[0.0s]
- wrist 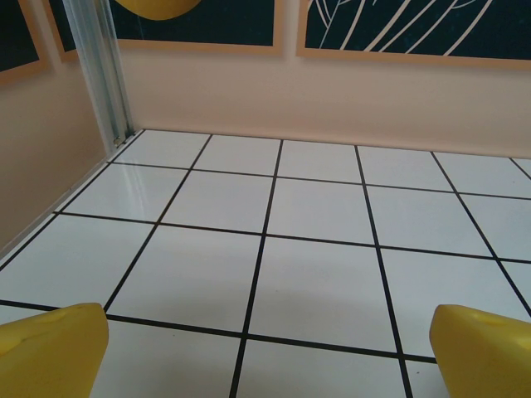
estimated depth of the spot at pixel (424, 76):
419 millimetres.
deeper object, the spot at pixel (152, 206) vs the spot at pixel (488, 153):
The spot at pixel (488, 153).
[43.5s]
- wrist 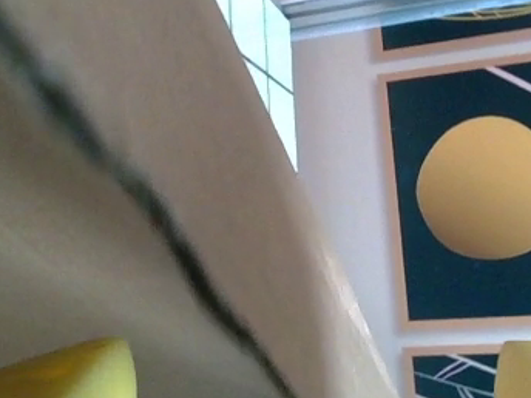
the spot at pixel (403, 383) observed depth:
749 millimetres.
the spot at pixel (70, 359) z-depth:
88 millimetres.
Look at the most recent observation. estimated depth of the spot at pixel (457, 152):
753 millimetres.
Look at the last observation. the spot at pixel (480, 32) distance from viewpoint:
752 millimetres.
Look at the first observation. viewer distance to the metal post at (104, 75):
449 millimetres.
